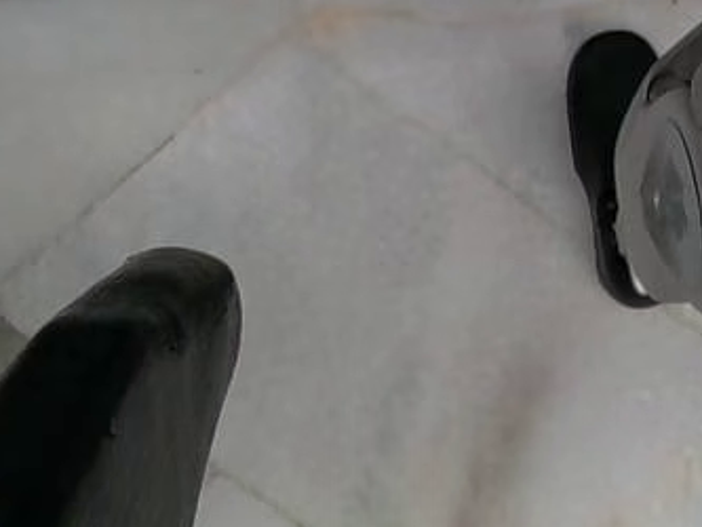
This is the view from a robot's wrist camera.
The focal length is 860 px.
Operator: Looking at this photo, what's the depth of the marble floor located at x=407, y=361?
Robot: The camera is 0.624 m from the marble floor located at x=407, y=361.
Operator: The spot at x=700, y=192 vs the spot at x=20, y=15, which is nearer the lens?
Robot: That's the spot at x=700, y=192.
Operator: how far away is the spot at x=606, y=182 from the marble floor located at x=407, y=361
Robot: 0.190 m
Operator: If you stretched a string from the spot at x=372, y=494 straight to the spot at x=222, y=239, how long would it be?
Robot: I'd say 0.215 m.
Operator: What's the distance to the spot at x=323, y=300 from the camera position?
Robot: Around 0.624 m.
